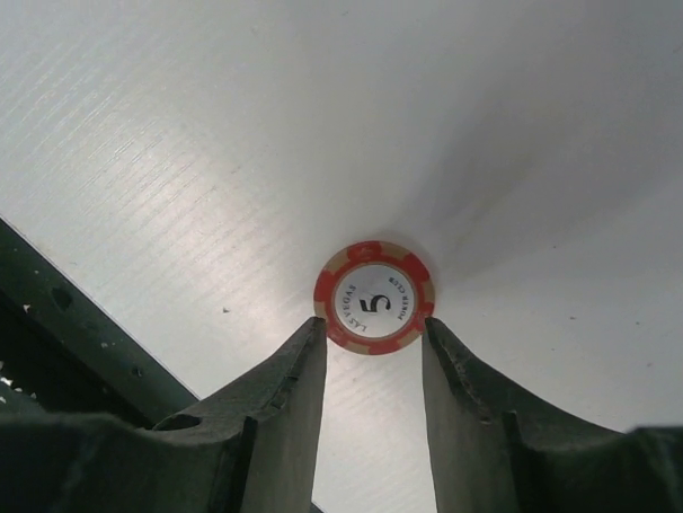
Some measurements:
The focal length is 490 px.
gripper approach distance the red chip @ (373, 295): 11 millimetres
